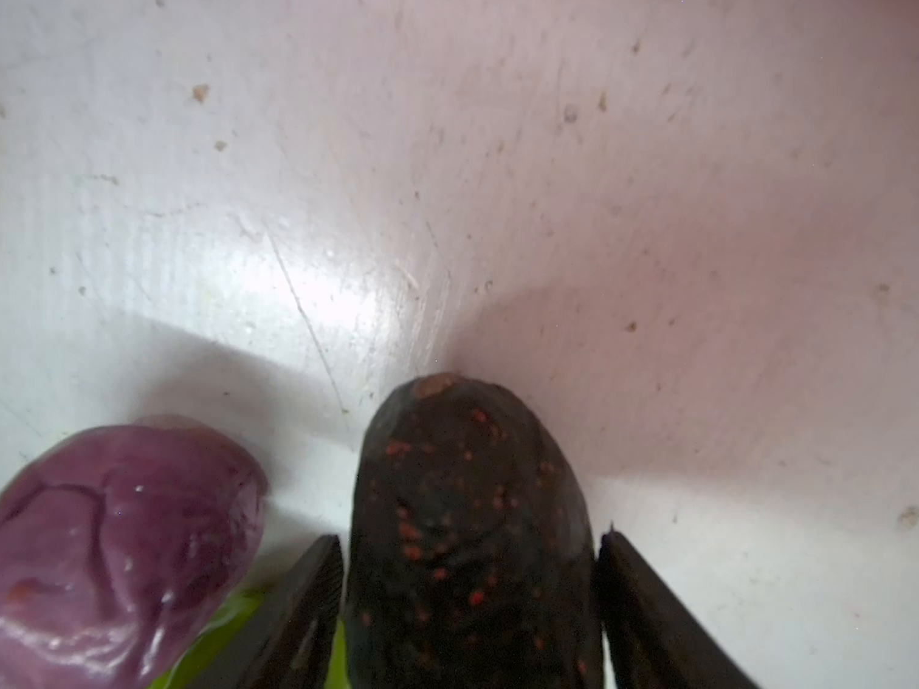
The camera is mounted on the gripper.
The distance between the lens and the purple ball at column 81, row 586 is 76mm.
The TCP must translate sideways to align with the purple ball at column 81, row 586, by 72mm left.
